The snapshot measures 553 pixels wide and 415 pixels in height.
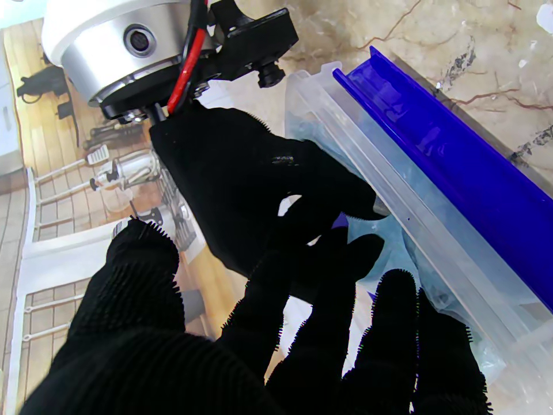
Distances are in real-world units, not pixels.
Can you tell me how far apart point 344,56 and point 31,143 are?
0.74 meters

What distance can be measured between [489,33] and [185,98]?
5.67 inches

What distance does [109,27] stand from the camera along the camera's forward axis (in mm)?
137

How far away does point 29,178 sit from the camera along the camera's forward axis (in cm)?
66.0

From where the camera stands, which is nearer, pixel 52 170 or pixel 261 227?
pixel 261 227

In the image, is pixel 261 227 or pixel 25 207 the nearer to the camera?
pixel 261 227

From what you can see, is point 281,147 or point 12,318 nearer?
point 281,147

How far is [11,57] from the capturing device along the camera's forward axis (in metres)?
0.83

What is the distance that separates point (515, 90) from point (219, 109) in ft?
0.48

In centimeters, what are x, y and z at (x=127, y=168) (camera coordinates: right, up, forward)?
(-30.3, 7.8, 65.9)

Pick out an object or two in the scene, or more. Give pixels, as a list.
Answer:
- crate (449, 271)

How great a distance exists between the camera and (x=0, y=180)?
660mm

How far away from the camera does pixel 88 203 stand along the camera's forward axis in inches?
24.33

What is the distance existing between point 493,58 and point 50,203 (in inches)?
28.25

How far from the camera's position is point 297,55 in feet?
1.13

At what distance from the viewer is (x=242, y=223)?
0.17m

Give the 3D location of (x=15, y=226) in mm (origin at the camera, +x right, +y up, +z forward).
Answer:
(-469, -34, 584)

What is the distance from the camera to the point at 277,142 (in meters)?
0.17
